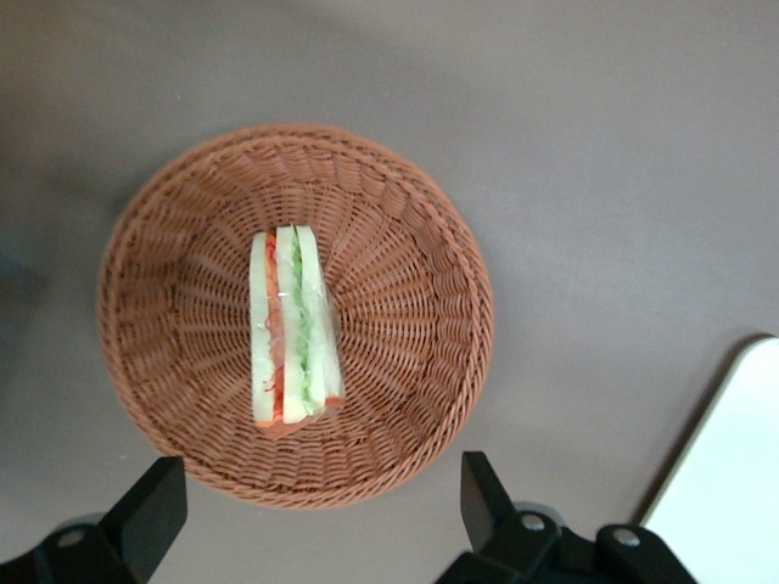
distance from the sandwich @ (293, 326) to the basket @ (402, 402) is roughly 135 mm
In the depth comparison of the sandwich @ (293, 326) and the basket @ (402, 402), the closer one is the sandwich.
The true width of the basket @ (402, 402) is 290 mm.
